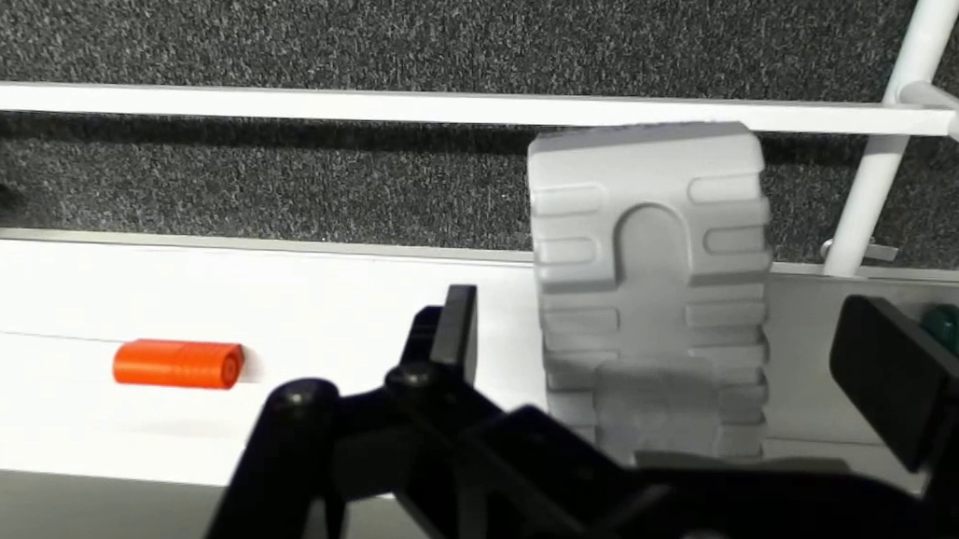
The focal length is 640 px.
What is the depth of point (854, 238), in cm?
80.6
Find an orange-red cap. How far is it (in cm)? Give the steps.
Pixel: (152, 361)
Edge pixels: (177, 386), (179, 342)
Span in the image = sqrt((179 - 177)**2 + (386 - 342)**2) = 44 px
Real span ~ 1.7 cm
Depth = focal length * real span / span in the image = 640 * 1.7 / 44 = 24.7 cm
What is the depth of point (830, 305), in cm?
21.6
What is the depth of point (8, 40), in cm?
87.1
